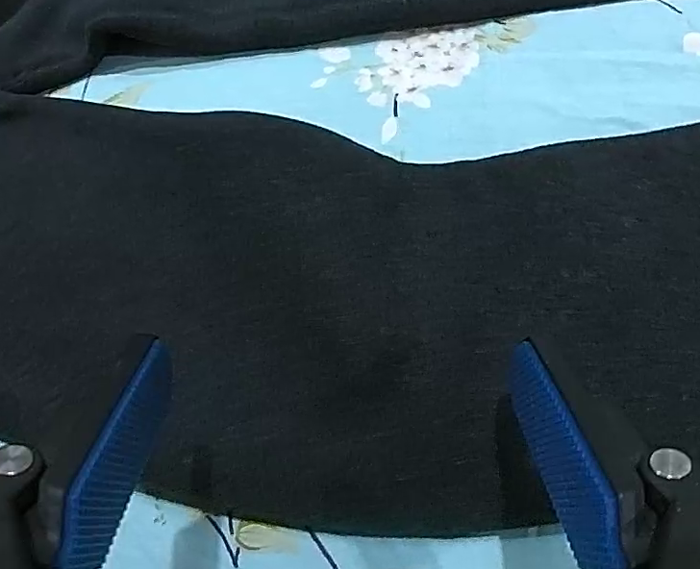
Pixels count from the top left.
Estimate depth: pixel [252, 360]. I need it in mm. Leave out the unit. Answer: 181
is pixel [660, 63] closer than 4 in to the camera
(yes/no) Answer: No.
